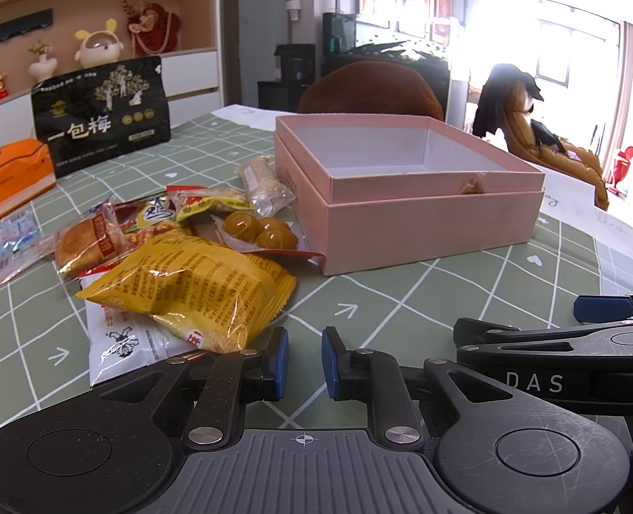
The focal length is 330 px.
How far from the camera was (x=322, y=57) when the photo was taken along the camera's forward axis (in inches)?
82.27

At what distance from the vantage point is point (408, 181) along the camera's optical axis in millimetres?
198

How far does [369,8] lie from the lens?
2350 millimetres

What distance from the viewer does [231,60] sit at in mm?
2757

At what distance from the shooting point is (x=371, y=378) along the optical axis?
87mm

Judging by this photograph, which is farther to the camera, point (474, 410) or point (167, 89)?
point (167, 89)

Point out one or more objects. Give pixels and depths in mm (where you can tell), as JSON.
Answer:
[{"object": "open pink box", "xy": [409, 214], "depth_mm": 208}, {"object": "black stand-up snack bag", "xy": [102, 116], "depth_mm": 418}, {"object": "yellow packet", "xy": [195, 294], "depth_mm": 146}, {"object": "orange tissue pack", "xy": [4, 178]}, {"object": "bread roll pack", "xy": [88, 240], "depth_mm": 198}, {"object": "small blue-printed packet", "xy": [8, 245]}]

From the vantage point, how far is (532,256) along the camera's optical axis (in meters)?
0.24

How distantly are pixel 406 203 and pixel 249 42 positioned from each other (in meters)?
3.12

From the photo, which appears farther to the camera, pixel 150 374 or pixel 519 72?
pixel 519 72

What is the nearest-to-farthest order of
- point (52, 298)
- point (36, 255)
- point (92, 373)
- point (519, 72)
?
point (92, 373), point (52, 298), point (36, 255), point (519, 72)

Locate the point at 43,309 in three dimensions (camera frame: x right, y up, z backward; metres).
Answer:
(-0.189, -0.037, -0.173)

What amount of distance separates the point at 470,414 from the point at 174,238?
0.528 feet

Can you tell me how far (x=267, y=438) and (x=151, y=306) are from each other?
0.11 m

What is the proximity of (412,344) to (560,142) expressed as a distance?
2.13 m

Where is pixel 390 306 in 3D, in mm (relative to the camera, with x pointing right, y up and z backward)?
(44, -30, -195)

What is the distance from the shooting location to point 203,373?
88 mm

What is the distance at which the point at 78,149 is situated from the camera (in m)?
0.41
